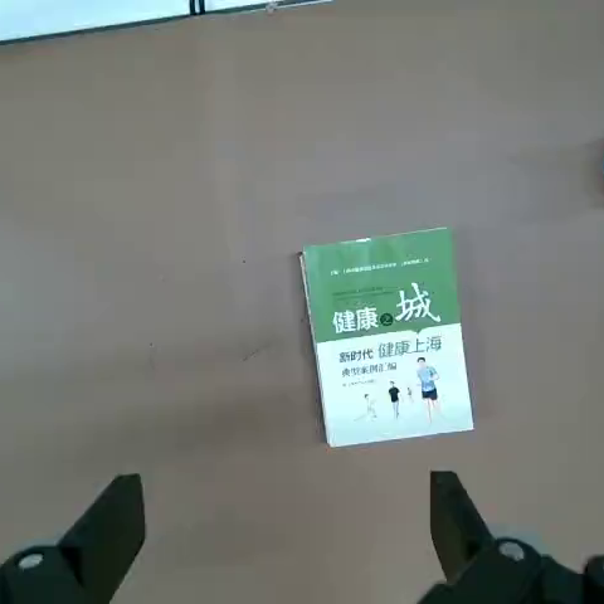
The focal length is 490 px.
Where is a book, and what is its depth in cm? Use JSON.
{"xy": [381, 295], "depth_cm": 57.1}
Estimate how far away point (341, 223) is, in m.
0.61
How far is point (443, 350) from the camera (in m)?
0.58
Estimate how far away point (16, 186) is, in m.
0.60
